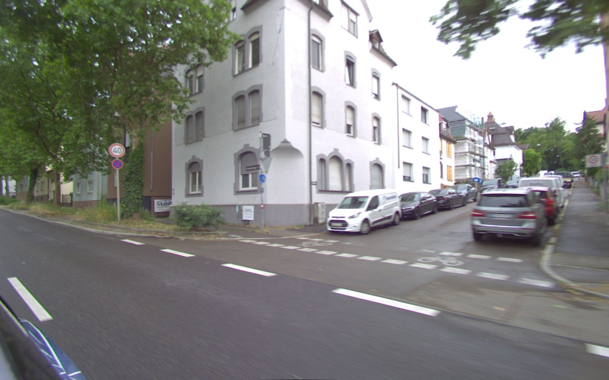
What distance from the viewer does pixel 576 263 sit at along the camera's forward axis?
7174 mm

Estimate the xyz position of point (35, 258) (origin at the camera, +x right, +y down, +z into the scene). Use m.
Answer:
(-6.55, 1.67, 7.84)

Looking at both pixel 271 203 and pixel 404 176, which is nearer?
pixel 271 203

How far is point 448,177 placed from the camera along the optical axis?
42.5 meters

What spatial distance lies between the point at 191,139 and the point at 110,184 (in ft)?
48.2

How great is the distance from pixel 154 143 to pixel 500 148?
7306 cm

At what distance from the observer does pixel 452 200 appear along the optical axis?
21430 mm

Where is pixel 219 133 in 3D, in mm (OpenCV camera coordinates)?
(-4963, -3300, 19440)

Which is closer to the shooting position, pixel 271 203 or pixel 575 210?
pixel 271 203

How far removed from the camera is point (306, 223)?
16.3 metres

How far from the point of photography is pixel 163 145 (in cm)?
2678

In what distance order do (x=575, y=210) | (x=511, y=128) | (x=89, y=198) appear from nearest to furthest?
1. (x=575, y=210)
2. (x=89, y=198)
3. (x=511, y=128)

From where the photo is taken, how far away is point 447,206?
2107cm

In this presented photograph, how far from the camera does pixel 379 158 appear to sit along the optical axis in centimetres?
2288

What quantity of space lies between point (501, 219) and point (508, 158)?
230 ft

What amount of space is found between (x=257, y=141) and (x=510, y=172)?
2529 inches

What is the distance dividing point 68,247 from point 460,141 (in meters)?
51.7

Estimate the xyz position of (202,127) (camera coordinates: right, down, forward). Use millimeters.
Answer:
(-6349, -3909, 20722)

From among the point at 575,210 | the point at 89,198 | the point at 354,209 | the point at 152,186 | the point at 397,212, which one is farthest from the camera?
the point at 89,198

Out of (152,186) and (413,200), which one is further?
(152,186)

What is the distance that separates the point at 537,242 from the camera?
937 centimetres

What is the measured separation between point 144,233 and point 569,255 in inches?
524

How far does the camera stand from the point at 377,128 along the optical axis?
23.3 m
